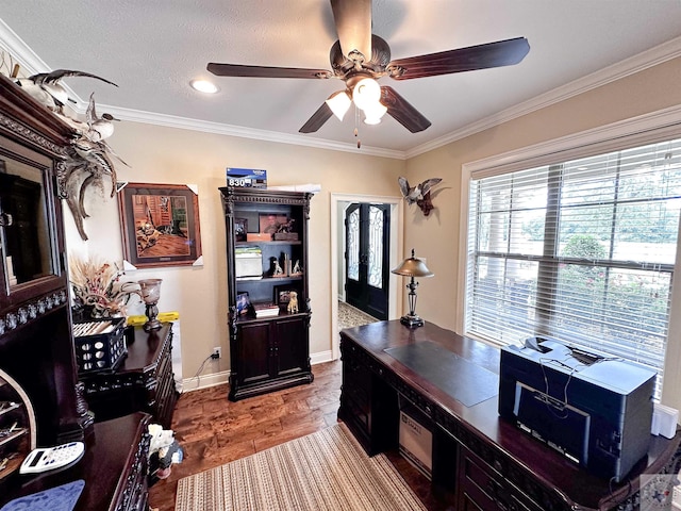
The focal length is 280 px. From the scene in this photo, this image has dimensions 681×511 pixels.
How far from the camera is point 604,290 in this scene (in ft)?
6.12

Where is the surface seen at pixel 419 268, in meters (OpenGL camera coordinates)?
(0.59, -0.10, -2.07)

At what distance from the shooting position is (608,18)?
1314 mm

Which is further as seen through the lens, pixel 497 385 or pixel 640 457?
pixel 497 385

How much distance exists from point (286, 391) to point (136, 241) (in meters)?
1.98

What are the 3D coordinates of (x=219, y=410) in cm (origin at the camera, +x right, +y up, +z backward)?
(-107, -138, -246)

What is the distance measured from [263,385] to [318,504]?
1276 millimetres

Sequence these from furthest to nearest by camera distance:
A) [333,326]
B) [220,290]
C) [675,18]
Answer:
[333,326] > [220,290] > [675,18]

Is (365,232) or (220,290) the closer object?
(220,290)

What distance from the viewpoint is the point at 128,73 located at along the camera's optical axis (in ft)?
5.83

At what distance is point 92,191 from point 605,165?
12.7 ft

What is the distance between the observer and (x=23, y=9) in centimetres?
125

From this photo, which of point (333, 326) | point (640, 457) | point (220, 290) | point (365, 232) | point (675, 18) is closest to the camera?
point (640, 457)

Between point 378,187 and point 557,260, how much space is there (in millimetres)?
2003

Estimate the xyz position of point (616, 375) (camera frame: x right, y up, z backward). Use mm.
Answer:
(957, -415, -958)

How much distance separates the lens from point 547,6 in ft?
4.10

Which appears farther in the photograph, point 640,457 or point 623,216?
point 623,216

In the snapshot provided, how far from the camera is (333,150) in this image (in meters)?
3.20

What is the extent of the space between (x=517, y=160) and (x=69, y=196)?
352 centimetres

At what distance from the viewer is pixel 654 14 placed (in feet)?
4.24

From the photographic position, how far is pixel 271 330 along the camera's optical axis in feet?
8.96

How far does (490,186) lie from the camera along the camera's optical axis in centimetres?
258

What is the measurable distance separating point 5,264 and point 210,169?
215cm
